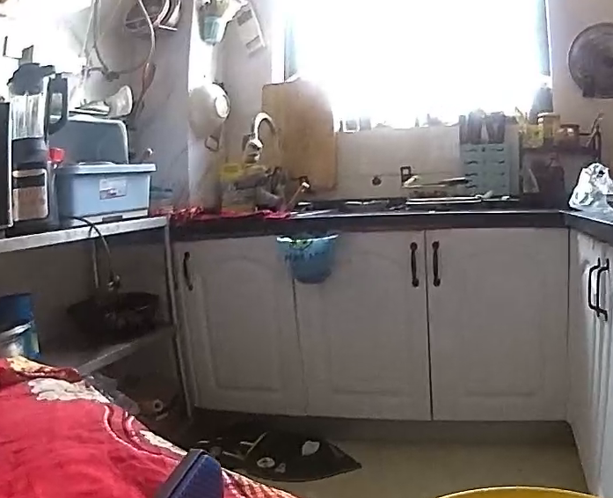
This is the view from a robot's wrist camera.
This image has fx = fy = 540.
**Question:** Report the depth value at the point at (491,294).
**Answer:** 148.0 cm

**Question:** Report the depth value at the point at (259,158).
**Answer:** 199.6 cm

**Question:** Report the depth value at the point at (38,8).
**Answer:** 158.9 cm

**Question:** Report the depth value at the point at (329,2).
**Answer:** 224.4 cm

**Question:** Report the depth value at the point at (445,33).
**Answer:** 207.4 cm

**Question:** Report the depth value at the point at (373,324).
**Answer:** 161.1 cm

